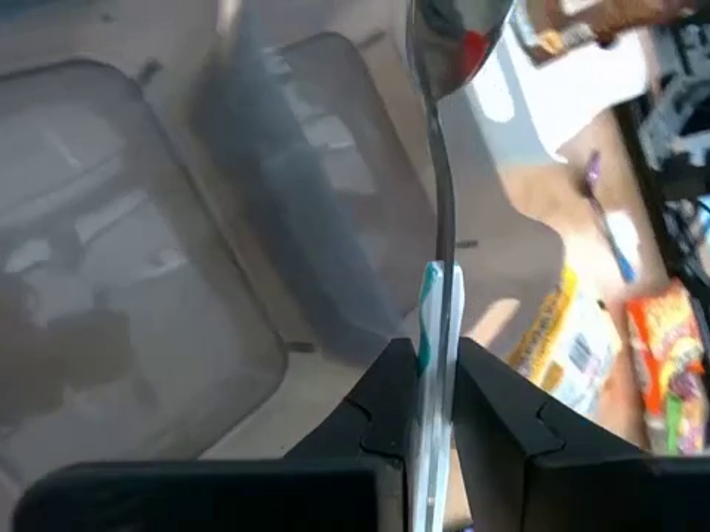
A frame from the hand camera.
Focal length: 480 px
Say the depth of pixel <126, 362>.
About 0.209m
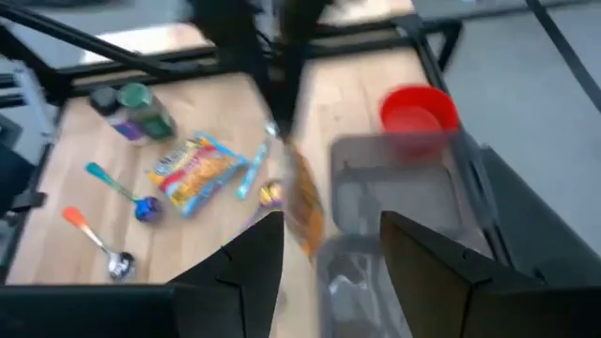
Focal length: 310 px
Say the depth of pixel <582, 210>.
About 1.229m
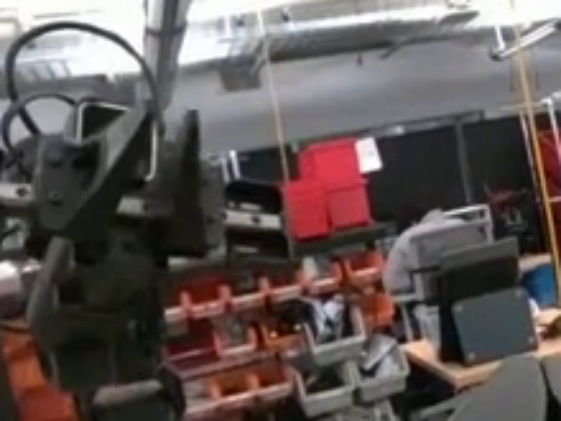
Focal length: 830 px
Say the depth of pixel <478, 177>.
About 5.202m
